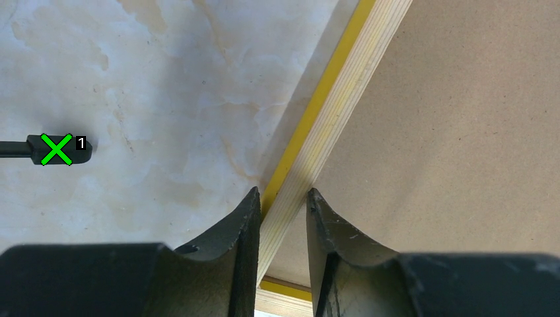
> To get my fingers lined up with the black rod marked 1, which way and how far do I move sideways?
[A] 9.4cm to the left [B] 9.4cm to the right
[A] 9.4cm to the left
